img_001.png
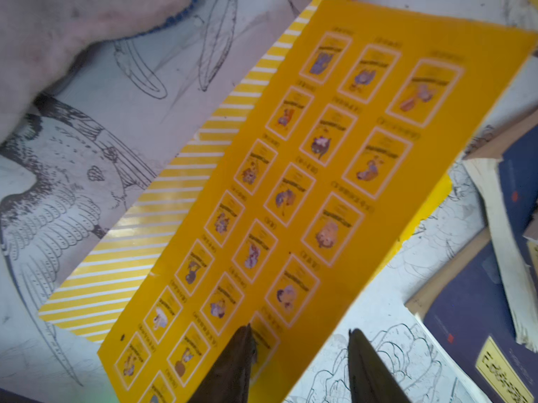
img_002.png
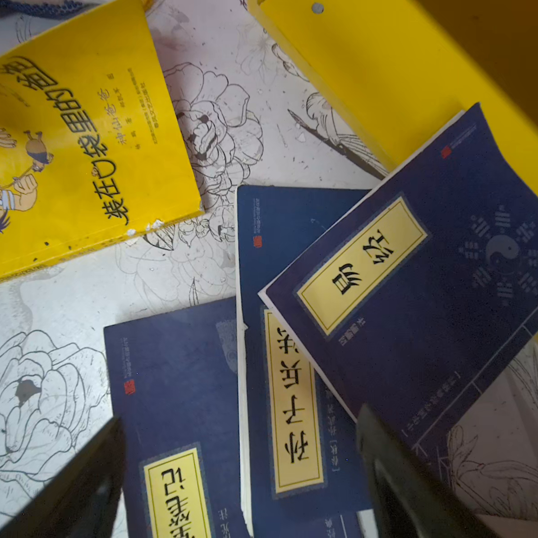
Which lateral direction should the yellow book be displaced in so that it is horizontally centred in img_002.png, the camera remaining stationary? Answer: right
